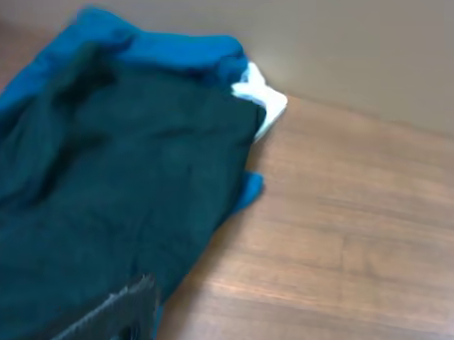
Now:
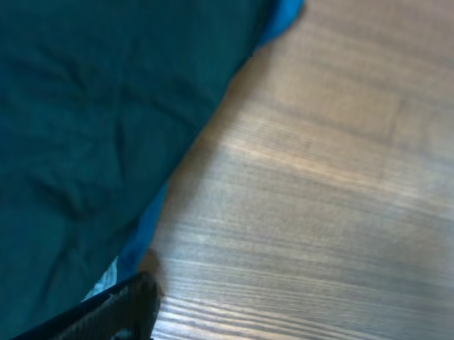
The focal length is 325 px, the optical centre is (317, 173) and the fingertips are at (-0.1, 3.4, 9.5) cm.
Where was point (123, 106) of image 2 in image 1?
[138, 248]
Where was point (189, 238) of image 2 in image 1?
out of view
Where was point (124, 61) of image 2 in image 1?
[142, 221]
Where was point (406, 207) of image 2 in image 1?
[368, 322]
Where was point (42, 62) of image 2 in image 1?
[90, 222]
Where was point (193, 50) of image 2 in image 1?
[188, 213]
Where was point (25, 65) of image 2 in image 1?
[79, 224]
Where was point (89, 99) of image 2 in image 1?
[116, 244]
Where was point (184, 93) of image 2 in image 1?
[180, 239]
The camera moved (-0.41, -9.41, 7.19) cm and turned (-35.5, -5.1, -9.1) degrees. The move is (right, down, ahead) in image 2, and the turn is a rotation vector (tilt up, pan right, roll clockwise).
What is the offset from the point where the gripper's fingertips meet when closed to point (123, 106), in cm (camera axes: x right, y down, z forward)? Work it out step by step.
In image 1: (138, 248)
Lens distortion: small
Corrected for the turn = (138, 248) rotated by (35.5, 5.1, 9.1) degrees = (169, 11)
Shift in y = 11 - 106 = -95 px
Pixels from centre = 11 - 173 = -162 px
Depth = (focal length · move down - pixels from centre · move ahead) / shift = (325 · (-9.41) - (-162) · 7.19) / (-95) = (-3058.25 - (-1164.78)) / (-95) = -1893.47 / (-95) = 19.9 cm
Right of the camera ≈ -12.0 cm
Down from the camera ≈ -4.2 cm
From the fingertips = (right, down, depth) - fingertips = (-12.0, -4.2, 19.9) - (-0.1, 3.4, 9.5) = (-11.9, -7.6, 10.4) cm
Between the fingers? no
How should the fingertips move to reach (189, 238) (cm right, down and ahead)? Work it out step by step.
In image 1: out of view, so can't triangulate
Depth by eye ≈ 25.8 cm
Right of the camera = (x - centre x) · depth / focal length = (189 - 317) · 25.8 / 325 = -10.2 cm
Down from the camera = (y - centre y) · depth / focal length = (238 - 173) · 25.8 / 325 = 5.2 cm
From the fingertips = (right, down, depth) - fingertips = (-10.2, 5.2, 25.8) - (-0.1, 3.4, 9.5) = (-10.1, 1.8, 16.3) cm
Between the fingers? no
